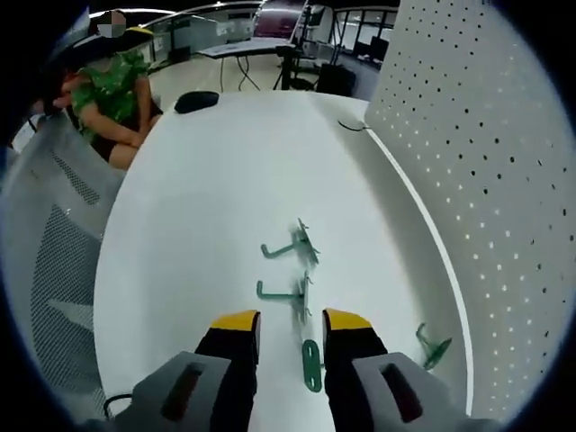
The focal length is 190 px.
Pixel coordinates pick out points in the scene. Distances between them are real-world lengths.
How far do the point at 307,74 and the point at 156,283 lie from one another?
166.41 inches

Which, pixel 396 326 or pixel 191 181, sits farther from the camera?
pixel 191 181

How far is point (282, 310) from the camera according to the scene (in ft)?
0.468

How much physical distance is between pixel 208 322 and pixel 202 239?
77 millimetres

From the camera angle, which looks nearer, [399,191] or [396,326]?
[396,326]

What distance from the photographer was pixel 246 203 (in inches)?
7.68

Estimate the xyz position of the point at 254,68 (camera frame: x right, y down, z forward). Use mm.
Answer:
(-793, -3304, 3034)

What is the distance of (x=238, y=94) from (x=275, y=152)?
0.262 metres

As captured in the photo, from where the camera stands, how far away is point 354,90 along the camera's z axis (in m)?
1.836

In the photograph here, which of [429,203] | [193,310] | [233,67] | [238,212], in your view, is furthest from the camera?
[233,67]

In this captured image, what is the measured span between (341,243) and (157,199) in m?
0.215

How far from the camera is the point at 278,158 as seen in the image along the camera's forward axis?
240mm

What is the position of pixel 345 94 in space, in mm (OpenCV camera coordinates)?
(672, -1608, 1910)

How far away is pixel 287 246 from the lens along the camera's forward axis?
0.575 feet

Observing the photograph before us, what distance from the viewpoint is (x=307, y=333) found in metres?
0.134

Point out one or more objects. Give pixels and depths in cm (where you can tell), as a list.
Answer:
- pegboard (486, 171)
- green hooks (290, 295): 14.9 cm

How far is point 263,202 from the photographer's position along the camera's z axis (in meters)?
0.199

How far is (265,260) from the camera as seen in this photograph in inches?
6.49
